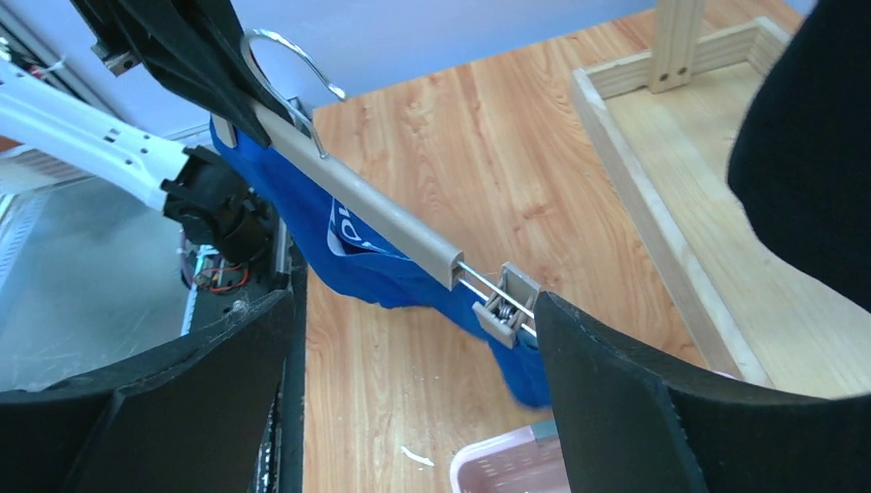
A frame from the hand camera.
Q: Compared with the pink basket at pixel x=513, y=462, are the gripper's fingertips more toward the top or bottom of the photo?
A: Top
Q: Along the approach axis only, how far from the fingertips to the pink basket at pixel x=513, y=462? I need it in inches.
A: About 0.3 in
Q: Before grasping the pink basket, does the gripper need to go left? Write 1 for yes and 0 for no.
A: 0
